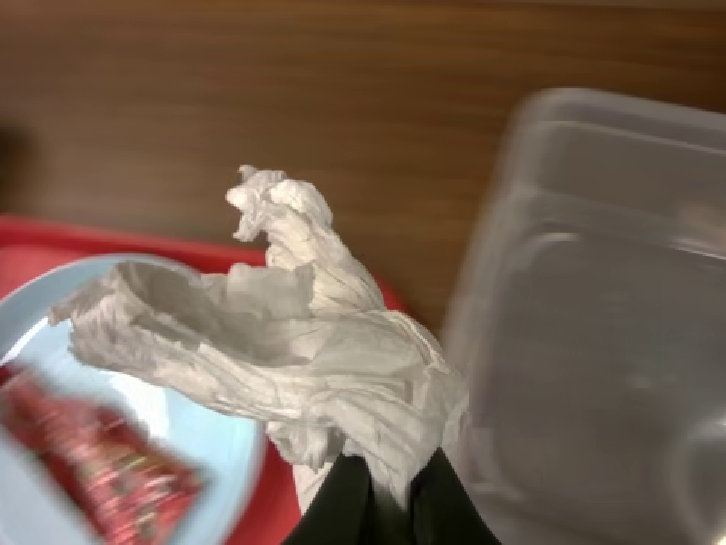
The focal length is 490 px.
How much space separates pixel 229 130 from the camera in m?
0.328

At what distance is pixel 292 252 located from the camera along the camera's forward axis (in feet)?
0.324

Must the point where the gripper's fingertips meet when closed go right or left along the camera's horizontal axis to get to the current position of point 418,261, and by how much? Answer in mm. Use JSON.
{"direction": "right", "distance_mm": 27}

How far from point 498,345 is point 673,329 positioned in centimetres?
9.5

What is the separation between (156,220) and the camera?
314 millimetres

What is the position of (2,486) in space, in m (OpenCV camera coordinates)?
(-0.192, 0.114, 0.272)

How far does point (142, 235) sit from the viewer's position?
31.2 cm

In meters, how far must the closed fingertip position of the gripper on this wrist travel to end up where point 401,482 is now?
0.022

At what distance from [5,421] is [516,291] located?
0.956 ft

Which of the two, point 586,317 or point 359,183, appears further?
point 359,183

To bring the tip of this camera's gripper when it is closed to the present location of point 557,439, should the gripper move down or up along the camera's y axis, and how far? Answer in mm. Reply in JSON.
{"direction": "down", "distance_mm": 52}

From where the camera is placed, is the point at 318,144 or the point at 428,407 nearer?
the point at 428,407

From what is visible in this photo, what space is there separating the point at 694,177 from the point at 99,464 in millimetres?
319

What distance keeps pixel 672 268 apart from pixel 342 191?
0.641ft

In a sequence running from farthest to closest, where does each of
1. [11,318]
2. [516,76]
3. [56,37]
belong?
[56,37]
[516,76]
[11,318]

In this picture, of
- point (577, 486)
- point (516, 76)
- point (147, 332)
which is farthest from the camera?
point (516, 76)

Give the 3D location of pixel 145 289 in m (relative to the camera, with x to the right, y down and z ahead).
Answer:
(-0.038, 0.003, 0.088)

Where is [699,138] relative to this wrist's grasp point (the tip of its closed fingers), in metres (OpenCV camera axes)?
(0.122, -0.085, 0.082)

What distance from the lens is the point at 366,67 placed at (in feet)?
1.085

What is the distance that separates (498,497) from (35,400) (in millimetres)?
255

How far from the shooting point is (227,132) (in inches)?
12.92

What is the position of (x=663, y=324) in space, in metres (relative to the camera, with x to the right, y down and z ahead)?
(0.163, 0.028, 0.256)

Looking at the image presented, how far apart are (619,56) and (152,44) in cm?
32.3

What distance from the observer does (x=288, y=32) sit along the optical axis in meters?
0.347

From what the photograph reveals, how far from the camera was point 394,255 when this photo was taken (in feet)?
0.947

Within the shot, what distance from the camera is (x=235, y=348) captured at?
0.088m

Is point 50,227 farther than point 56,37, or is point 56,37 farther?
point 56,37
